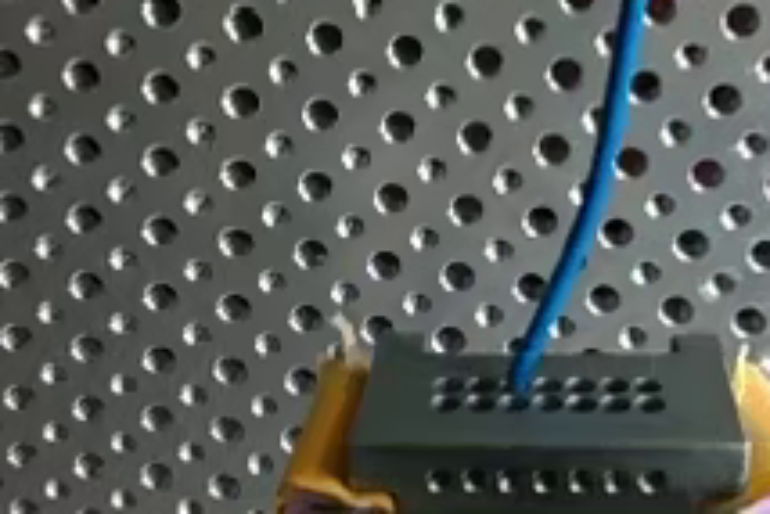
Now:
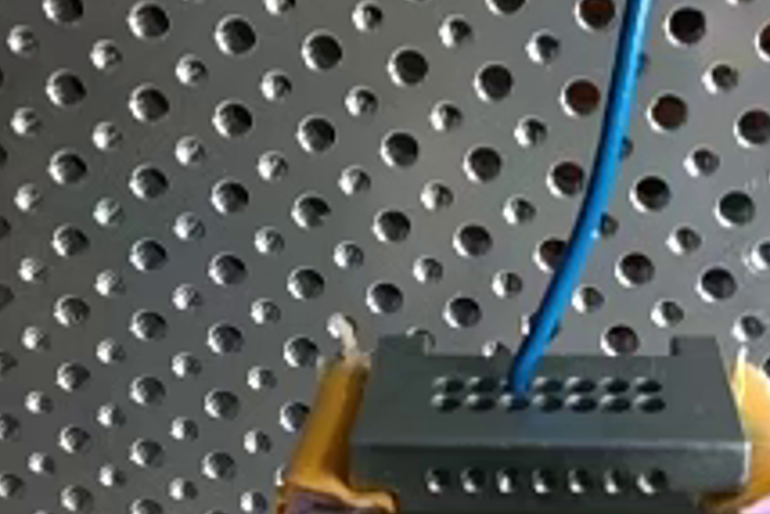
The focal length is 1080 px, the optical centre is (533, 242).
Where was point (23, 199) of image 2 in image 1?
[39, 179]
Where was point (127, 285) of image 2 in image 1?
[140, 259]
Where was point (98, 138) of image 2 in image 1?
[113, 120]
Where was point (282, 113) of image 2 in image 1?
[287, 95]
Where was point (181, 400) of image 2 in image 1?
[191, 367]
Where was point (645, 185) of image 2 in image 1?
[626, 155]
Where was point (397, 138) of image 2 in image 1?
[395, 116]
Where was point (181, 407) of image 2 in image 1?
[191, 374]
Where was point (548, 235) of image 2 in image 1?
[535, 203]
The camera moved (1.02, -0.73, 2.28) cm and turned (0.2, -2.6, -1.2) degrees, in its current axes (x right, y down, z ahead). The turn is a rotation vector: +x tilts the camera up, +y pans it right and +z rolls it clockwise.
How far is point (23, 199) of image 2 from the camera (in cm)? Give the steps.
Same point in image 1: (39, 179)
Lens distortion: small
Without the rotation = (39, 179) rotated by (-0.2, 2.6, 1.2) degrees = (99, 174)
Shift in x = 99 - 23 = 76 px
Pixels from centre = 99 - 533 = -434 px
Depth = (focal length · move right - pixels from centre · move ahead) / shift = (1080 · 1.02 - (-434) · 2.28) / 76 = (1101.6 - (-989.52)) / 76 = 2091.12 / 76 = 27.5 cm
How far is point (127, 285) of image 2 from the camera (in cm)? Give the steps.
Same point in image 1: (140, 259)
Lens distortion: small
Without the rotation = (140, 259) rotated by (-0.2, 2.6, 1.2) degrees = (194, 255)
Shift in x = 194 - 127 = 67 px
Pixels from centre = 194 - 533 = -339 px
Depth = (focal length · move right - pixels from centre · move ahead) / shift = (1080 · 1.02 - (-339) · 2.28) / 67 = (1101.6 - (-772.92)) / 67 = 1874.52 / 67 = 28.0 cm
